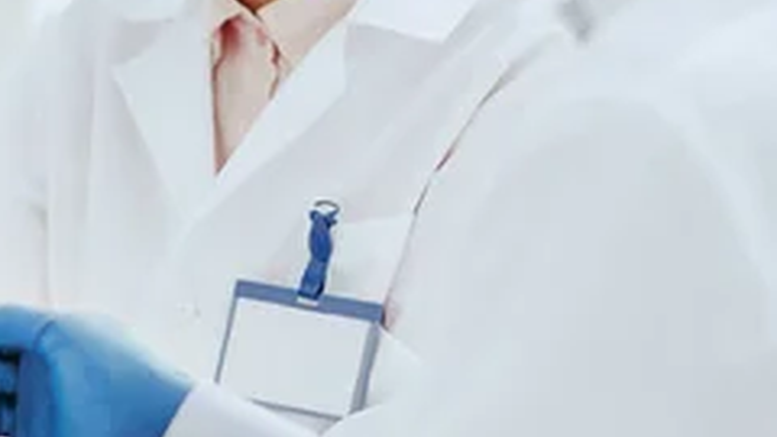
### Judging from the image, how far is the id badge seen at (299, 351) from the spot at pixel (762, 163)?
About 0.58 m

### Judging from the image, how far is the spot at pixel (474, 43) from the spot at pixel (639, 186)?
About 0.60 m

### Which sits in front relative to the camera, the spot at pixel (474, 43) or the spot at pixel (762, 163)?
The spot at pixel (762, 163)

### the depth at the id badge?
About 2.13 m

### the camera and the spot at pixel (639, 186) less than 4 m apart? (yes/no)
Yes

